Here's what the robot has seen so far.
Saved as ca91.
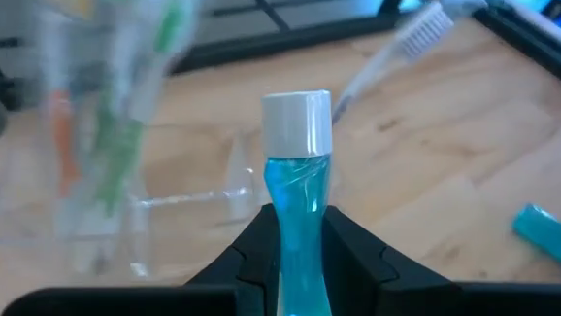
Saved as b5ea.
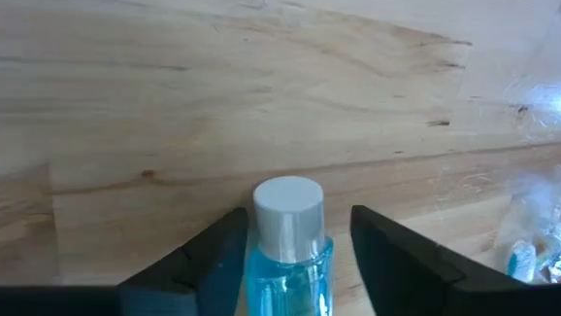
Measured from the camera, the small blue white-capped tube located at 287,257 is 0.10 metres away.
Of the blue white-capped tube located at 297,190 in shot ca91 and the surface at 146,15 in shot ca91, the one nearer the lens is the blue white-capped tube located at 297,190 in shot ca91.
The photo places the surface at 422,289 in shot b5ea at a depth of 0.07 metres.
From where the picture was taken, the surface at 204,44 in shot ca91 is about 0.34 metres away.
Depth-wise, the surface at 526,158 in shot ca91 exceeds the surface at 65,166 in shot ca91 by 0.21 metres.
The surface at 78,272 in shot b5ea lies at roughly 0.09 metres from the camera.
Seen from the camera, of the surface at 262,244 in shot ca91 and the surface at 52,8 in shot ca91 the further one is the surface at 52,8 in shot ca91.
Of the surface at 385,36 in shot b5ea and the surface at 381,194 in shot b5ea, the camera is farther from the surface at 381,194 in shot b5ea.
